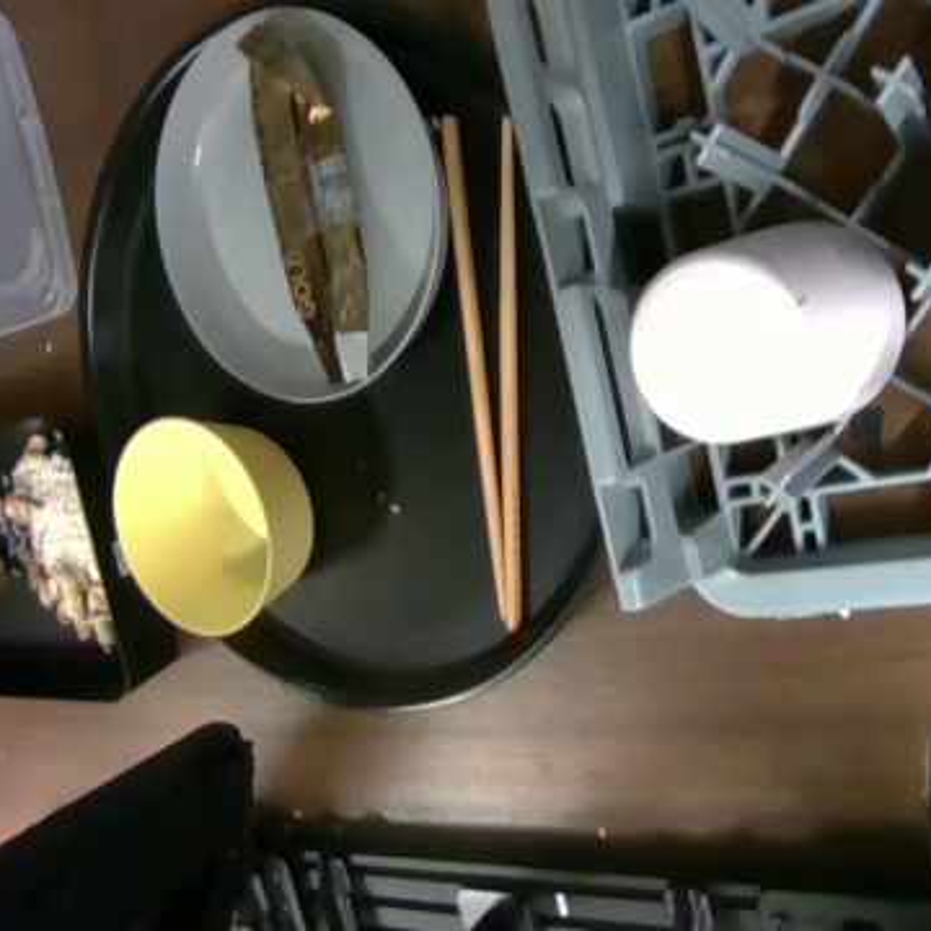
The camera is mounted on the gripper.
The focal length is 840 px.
Depth-wise, along the approach, the plate at (218, 236) lies in front of the fingers by 39.9 cm.
Measured against the claw, the plate at (218, 236) lies left.
